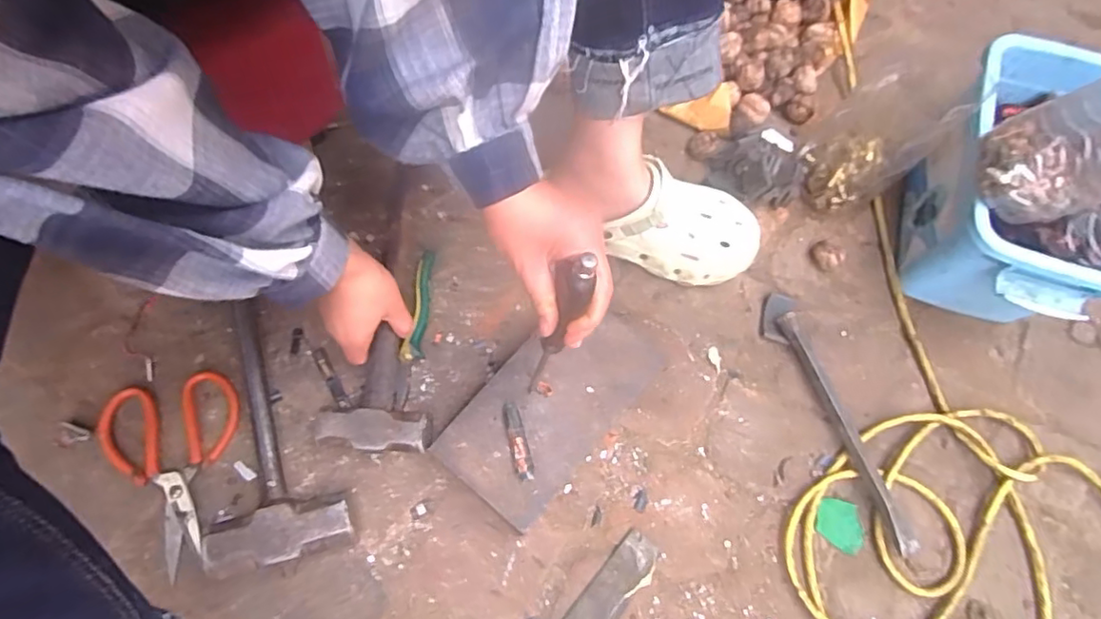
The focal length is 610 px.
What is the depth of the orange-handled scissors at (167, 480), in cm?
57.0
